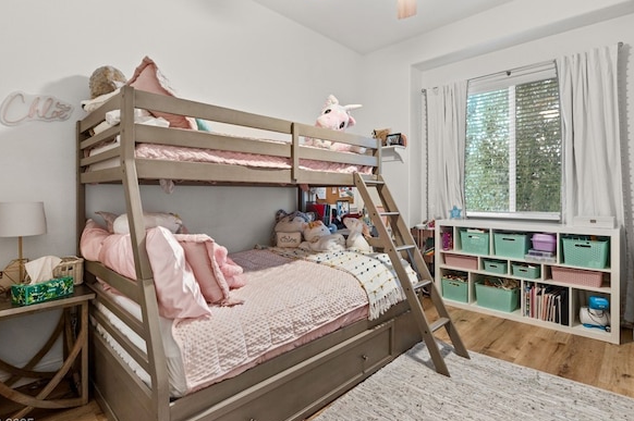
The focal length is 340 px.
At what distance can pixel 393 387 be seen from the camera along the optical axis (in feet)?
6.73

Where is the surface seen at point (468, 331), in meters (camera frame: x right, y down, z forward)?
(1.30, 1.03, 2.92)

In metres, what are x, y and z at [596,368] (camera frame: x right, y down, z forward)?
(1.87, 1.06, 2.29)

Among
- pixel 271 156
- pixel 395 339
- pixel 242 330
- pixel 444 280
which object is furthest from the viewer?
pixel 444 280

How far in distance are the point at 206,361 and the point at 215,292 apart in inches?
13.7

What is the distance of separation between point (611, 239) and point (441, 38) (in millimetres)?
2549

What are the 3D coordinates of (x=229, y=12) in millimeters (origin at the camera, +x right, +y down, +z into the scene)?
(-793, -1796, 3090)

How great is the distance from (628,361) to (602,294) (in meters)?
0.70

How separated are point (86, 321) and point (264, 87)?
248 centimetres

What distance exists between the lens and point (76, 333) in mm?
2195

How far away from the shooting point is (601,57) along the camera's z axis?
9.57ft

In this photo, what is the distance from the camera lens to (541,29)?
3.16 meters

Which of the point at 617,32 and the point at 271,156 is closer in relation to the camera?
the point at 271,156

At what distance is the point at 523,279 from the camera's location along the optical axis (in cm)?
312

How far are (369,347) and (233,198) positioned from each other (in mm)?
1752

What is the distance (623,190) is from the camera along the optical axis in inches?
113

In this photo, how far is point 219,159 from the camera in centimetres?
181

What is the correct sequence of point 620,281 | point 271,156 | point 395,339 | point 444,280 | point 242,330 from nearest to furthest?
point 242,330, point 271,156, point 395,339, point 620,281, point 444,280

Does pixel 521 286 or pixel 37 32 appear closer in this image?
pixel 37 32

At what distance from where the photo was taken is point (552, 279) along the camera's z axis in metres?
3.02

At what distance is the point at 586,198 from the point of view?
3.03m

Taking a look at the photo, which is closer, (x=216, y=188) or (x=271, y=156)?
(x=271, y=156)

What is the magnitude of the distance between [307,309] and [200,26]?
8.28ft
